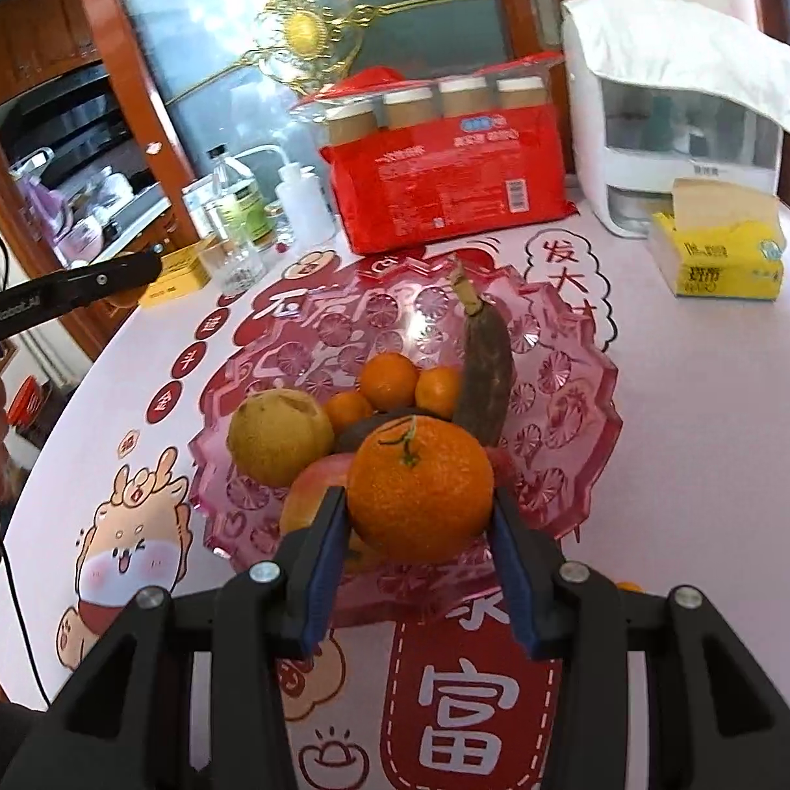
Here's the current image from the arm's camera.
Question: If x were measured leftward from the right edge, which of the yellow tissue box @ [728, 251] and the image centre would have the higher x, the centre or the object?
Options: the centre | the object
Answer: the centre

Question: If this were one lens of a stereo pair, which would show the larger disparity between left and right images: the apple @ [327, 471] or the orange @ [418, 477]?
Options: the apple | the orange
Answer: the orange

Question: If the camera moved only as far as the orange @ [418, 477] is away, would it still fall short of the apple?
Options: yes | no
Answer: yes

